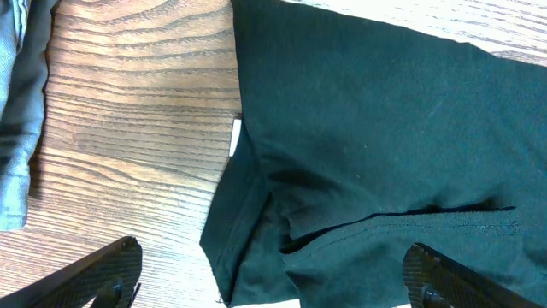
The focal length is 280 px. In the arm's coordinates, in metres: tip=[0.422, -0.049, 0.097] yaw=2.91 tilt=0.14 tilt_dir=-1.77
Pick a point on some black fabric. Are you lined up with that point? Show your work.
Black fabric: at (394, 137)
Where the gripper would land: (274, 162)
Gap right in the picture ≈ 0.074 m
Gap up in the picture ≈ 0.021 m
Picture right, in the arm's axes = (cos(yaw), sin(yaw)) = (cos(2.91), sin(2.91)) = (-0.973, 0.230)
Picture up, in the arm's axes = (-sin(yaw), cos(yaw)) = (-0.230, -0.973)
Move = gap right × picture right + gap up × picture up = 0.074 × (-0.973, 0.230) + 0.021 × (-0.230, -0.973) = (-0.077, -0.003) m
Goal = tip + move = (0.422, -0.049) + (-0.077, -0.003) = (0.345, -0.052) m
Distance to move = √((-0.077)² + (-0.003)²) = 0.077 m
Lined up (within 0.02 m)? 0.077 ≥ 0.02, so no
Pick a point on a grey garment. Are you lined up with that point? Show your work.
Grey garment: at (32, 37)
Where the gripper would land: (274, 162)
Gap right in the picture ≈ -0.141 m
Gap up in the picture ≈ 0.076 m
Picture right, in the arm's axes = (cos(yaw), sin(yaw)) = (cos(2.91), sin(2.91)) = (-0.973, 0.230)
Picture up, in the arm's axes = (-sin(yaw), cos(yaw)) = (-0.230, -0.973)
Move = gap right × picture right + gap up × picture up = -0.141 × (-0.973, 0.230) + 0.076 × (-0.230, -0.973) = (0.120, -0.106) m
Goal = tip + move = (0.422, -0.049) + (0.120, -0.106) = (0.542, -0.155) m
Distance to move = √(0.120² + (-0.106)²) = 0.160 m
Lined up (within 0.02 m)? 0.160 ≥ 0.02, so no
